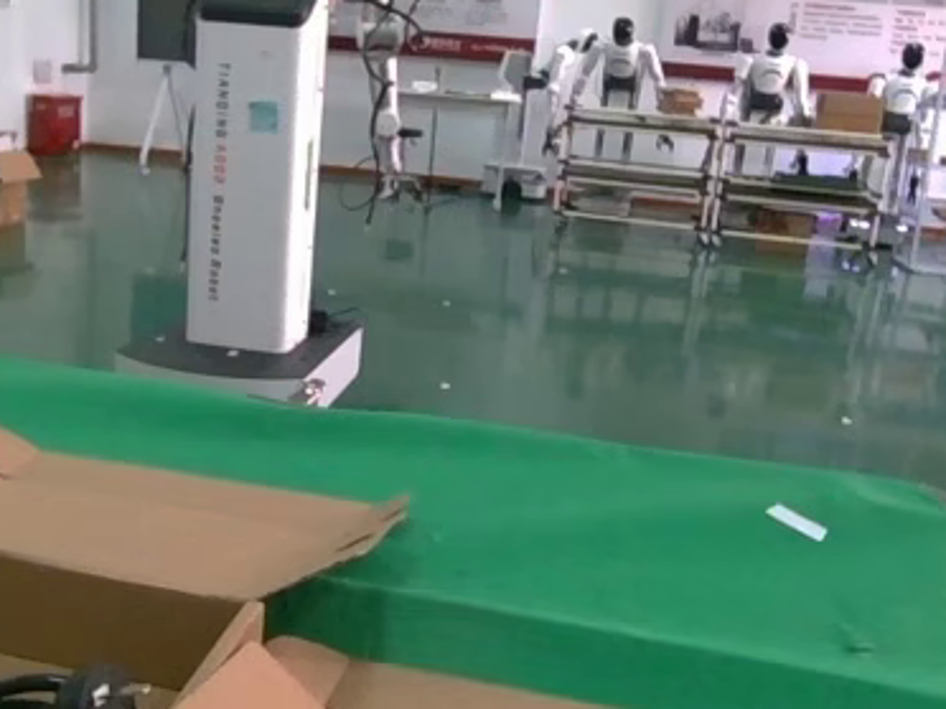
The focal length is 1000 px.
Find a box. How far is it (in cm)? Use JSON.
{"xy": [843, 110], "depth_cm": 570.1}
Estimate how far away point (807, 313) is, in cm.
457.2
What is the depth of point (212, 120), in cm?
249.2
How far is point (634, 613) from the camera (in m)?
0.534
